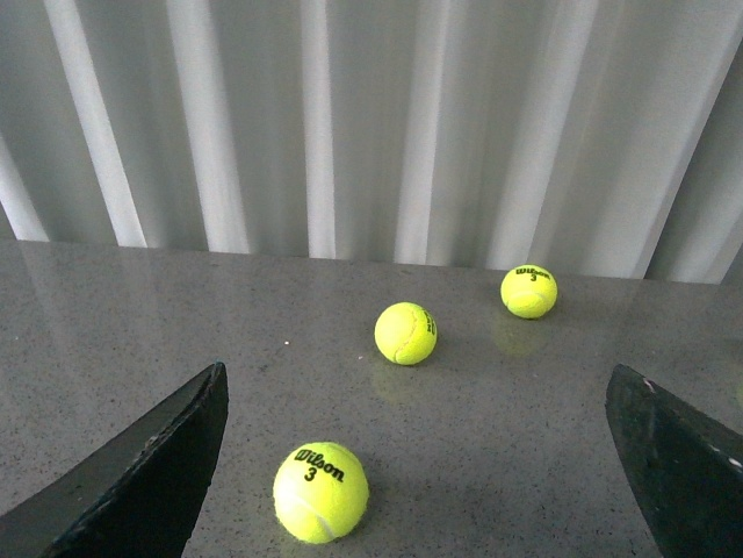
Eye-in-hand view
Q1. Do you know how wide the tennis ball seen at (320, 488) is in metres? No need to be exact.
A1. About 0.07 meters.

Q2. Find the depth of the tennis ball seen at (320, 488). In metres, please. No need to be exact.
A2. About 0.31 meters.

